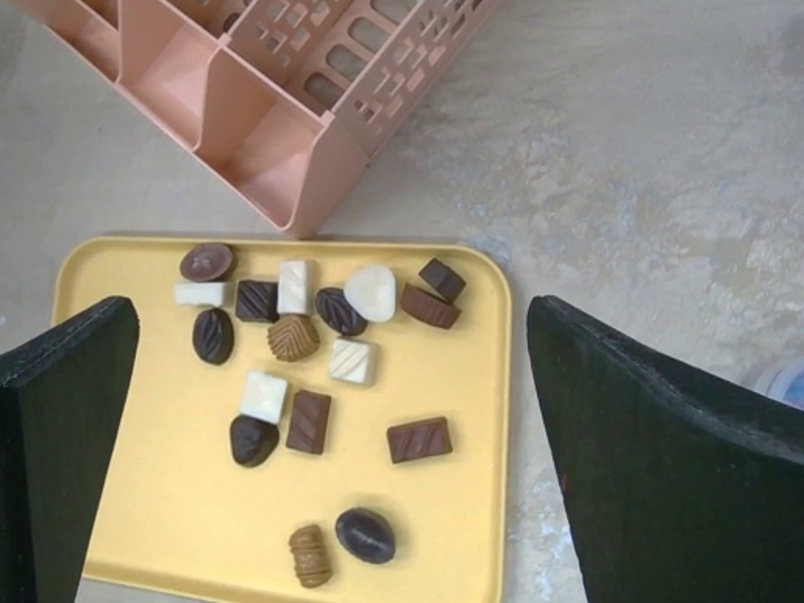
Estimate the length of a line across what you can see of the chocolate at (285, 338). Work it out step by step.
Physical span: about 3.2 cm
Edges: (267, 338), (319, 338)
Span in the image = 319 - 267 = 52 px
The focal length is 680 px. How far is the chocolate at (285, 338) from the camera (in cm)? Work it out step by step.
Depth = focal length * physical span / span in the image = 680 * 3.2 / 52 = 41.8 cm
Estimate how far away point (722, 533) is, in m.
0.07
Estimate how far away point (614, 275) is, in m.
0.39
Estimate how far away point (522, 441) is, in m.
0.39
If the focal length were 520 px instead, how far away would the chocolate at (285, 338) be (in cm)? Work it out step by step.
Depth = focal length * physical span / span in the image = 520 * 3.2 / 52 = 32.0 cm
